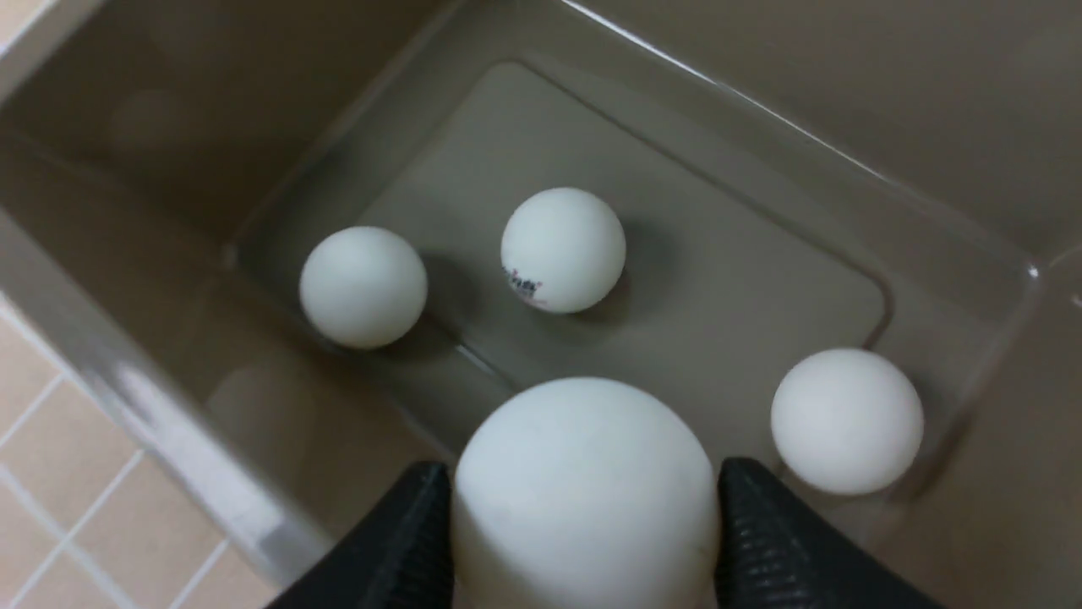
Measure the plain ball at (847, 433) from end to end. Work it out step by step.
Actual span: about 4.0 cm
Endpoints: (847, 348), (847, 494)
Span in the image = 494 - 348 = 146 px
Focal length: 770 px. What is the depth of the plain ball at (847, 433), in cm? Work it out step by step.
Distance = focal length * actual span / span in the image = 770 * 4.0 / 146 = 21.1 cm
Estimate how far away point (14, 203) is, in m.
0.205
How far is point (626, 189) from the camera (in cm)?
27.4
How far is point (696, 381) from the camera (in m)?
0.248
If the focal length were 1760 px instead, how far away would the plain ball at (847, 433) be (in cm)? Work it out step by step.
Distance = focal length * actual span / span in the image = 1760 * 4.0 / 146 = 48.2 cm
